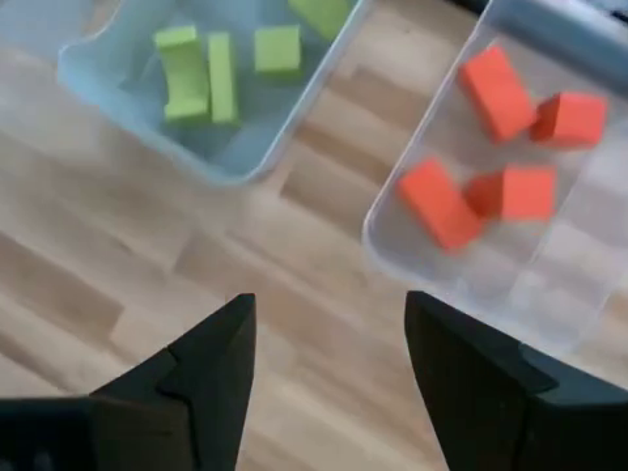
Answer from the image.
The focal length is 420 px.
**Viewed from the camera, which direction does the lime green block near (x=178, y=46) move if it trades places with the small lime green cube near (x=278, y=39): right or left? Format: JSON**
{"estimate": "right"}

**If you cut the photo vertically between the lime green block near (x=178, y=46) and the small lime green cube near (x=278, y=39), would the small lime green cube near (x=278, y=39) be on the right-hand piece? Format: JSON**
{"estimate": "yes"}

